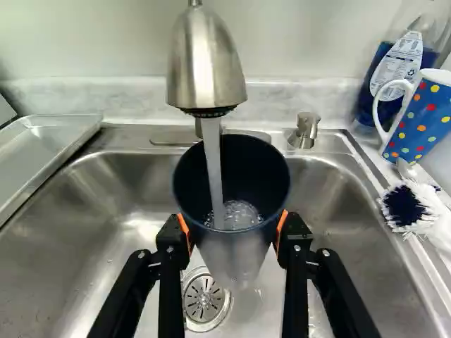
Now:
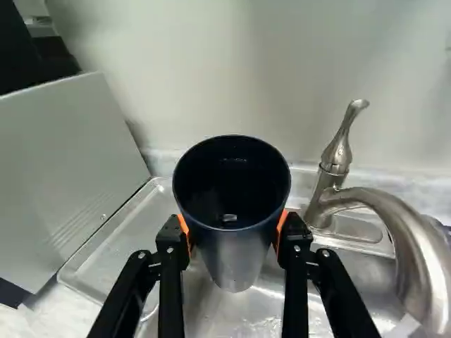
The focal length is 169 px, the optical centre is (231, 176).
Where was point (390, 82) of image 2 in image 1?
out of view
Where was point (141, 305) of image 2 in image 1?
on the gripper
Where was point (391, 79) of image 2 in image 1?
out of view
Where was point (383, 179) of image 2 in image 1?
[272, 85]
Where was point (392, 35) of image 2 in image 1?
out of view
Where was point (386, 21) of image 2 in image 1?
out of view
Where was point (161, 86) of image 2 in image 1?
out of view
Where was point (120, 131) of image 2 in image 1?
out of view
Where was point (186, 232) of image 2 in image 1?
on the gripper
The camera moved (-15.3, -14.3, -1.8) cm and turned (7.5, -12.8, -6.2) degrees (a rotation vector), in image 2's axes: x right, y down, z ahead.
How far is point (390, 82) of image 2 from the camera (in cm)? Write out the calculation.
Same point in image 1: out of view, so can't triangulate
Depth ≈ 28.8 cm
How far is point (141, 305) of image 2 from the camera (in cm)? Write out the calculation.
Same point in image 1: it moves with the camera, so can't triangulate
Depth ≈ 10.8 cm
